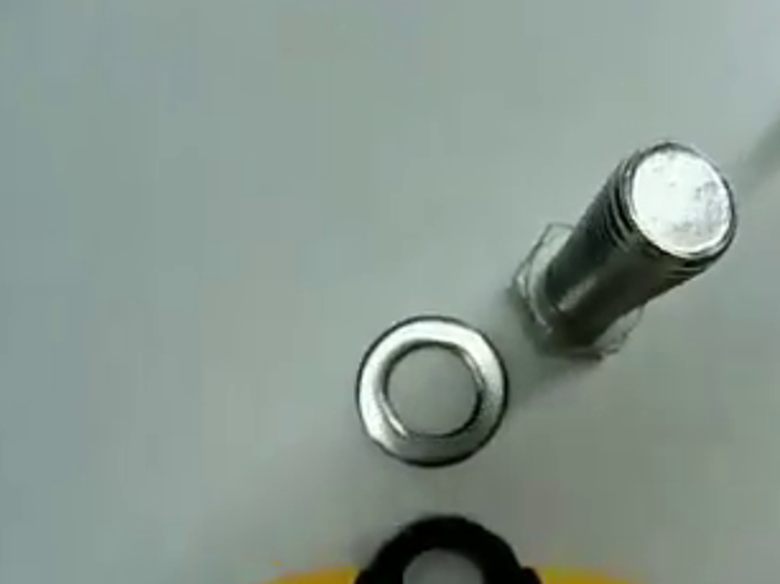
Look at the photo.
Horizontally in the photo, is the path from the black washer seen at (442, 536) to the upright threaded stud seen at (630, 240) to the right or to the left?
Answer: Right.
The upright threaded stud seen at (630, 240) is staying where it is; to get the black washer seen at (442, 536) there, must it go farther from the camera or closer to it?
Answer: Closer.
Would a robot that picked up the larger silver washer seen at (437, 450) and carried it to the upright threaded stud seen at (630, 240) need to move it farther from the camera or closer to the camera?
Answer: Closer.
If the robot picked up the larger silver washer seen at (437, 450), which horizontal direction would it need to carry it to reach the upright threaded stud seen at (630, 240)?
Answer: Right.
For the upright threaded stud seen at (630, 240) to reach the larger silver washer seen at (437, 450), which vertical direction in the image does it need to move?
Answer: Down.
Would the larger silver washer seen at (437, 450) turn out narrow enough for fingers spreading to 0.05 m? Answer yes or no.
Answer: Yes.
